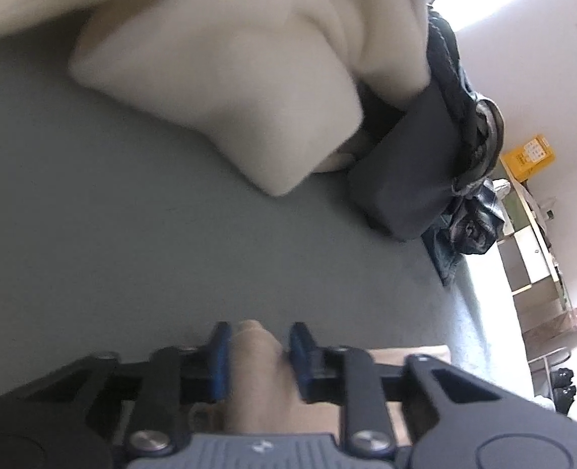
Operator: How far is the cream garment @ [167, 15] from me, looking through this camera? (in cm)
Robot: 13.9cm
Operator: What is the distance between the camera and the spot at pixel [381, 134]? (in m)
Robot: 0.295m
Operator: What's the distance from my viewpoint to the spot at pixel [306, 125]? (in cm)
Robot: 21.6cm
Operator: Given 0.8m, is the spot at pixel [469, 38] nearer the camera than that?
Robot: No
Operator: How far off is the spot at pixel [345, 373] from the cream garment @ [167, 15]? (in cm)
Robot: 15.4cm
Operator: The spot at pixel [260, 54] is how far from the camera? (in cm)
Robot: 18.0cm
